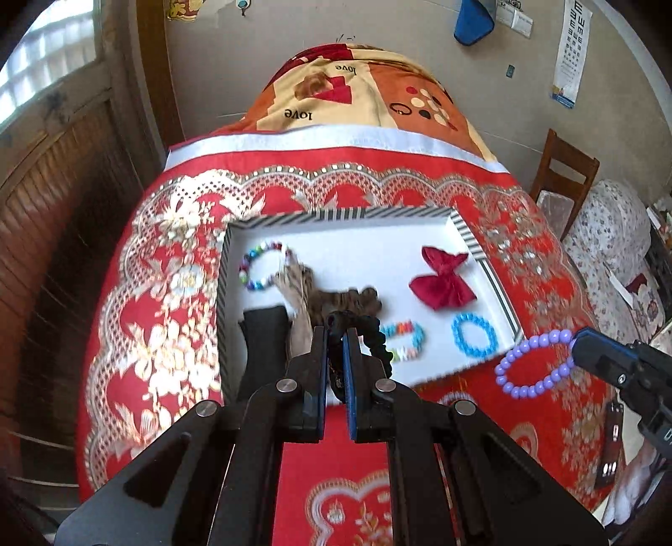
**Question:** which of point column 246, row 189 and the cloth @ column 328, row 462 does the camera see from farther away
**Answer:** Point column 246, row 189.

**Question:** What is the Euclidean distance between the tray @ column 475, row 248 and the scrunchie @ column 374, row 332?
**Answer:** 0.26 m.

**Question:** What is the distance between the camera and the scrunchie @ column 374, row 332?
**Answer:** 0.14 m.

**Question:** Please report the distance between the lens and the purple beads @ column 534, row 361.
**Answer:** 0.26 m.

